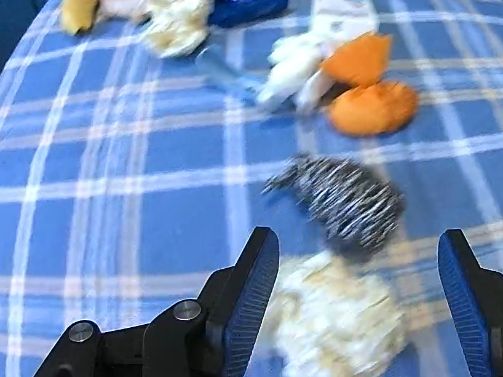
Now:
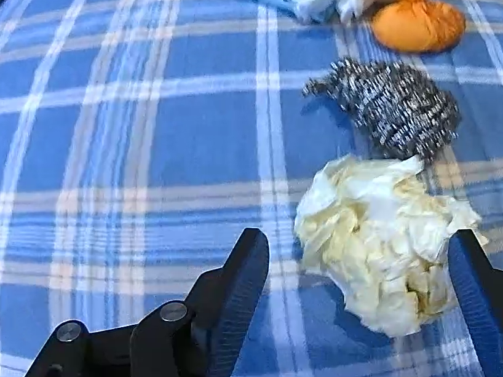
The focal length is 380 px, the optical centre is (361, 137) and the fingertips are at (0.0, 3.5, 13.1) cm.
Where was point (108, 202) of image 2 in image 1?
[107, 288]
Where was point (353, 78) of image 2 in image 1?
[306, 176]
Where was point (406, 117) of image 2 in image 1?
[351, 214]
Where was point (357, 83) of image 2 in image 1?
[310, 180]
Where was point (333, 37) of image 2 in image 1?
[294, 125]
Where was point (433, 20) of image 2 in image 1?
[385, 104]
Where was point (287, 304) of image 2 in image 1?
[261, 371]
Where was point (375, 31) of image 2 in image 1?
[332, 118]
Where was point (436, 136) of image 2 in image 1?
[380, 228]
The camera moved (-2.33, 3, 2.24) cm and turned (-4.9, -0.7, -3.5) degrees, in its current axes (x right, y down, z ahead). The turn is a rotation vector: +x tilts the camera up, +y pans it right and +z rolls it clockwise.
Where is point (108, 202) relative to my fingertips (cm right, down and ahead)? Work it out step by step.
In image 1: (107, 288)
Lens distortion: too large to triangulate
Estimated depth ≈ 14.9 cm
Right of the camera ≈ -12.0 cm
Down from the camera ≈ 3.1 cm
Offset = (right, down, depth) − fingertips = (-12.0, 3.1, 14.9) − (0.0, 3.5, 13.1) = (-12.0, -0.4, 1.8) cm
Between the fingers? no
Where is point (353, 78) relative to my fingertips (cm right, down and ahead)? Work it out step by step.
In image 1: (306, 176)
Lens distortion: small
Without the rotation = (306, 176) rotated by (4.9, 0.7, 3.5) degrees = (310, 140)
Disparity in y = 140 − 78 = 62 px
Pixels from centre = 140 − 137 = 3 px
Depth = (focal length × move down − pixels from centre × move ahead) ÷ disparity = (380 × 3 − 3 × 2.24) ÷ 62 = (1140 − 6.72) ÷ 62 = 1133.28 ÷ 62 = 18.3 cm
Right of the camera = (x − centre x) × depth ÷ focal length = (353 − 361) × 18.3 ÷ 380 = -0.4 cm
Down from the camera = (y − centre y) × depth ÷ focal length = (78 − 137) × 18.3 ÷ 380 = -2.8 cm
Offset = (right, down, depth) − fingertips = (-0.4, -2.8, 18.3) − (0.0, 3.5, 13.1) = (-0.4, -6.3, 5.2) cm
Between the fingers? no
